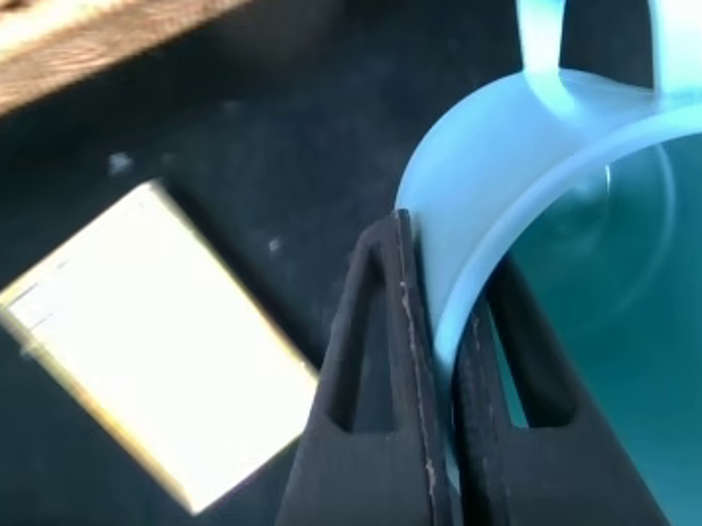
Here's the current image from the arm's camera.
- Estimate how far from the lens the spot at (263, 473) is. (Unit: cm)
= 23.6
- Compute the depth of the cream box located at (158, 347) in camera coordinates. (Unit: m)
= 0.205
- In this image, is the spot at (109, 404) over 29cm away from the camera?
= nope
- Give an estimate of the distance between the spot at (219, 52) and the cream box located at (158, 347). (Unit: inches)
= 3.8
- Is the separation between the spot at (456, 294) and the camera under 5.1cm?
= nope
